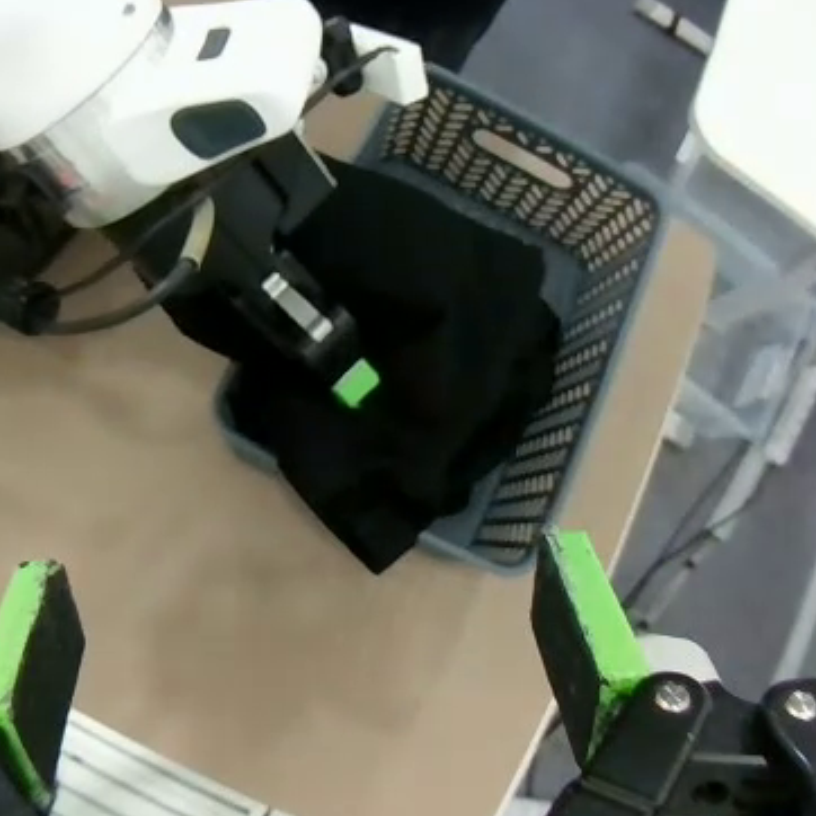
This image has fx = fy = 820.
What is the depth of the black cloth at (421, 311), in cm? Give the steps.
Real size ~ 20.8 cm
Edge pixels: (268, 448), (507, 236)
Size in the image = sqrt((507 - 268)**2 + (448 - 236)**2) = 319 px
Depth = focal length * real size / size in the image = 820 * 20.8 / 319 = 53.5 cm
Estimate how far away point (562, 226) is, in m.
0.654
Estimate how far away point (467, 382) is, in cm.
51.3
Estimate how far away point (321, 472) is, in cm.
48.1
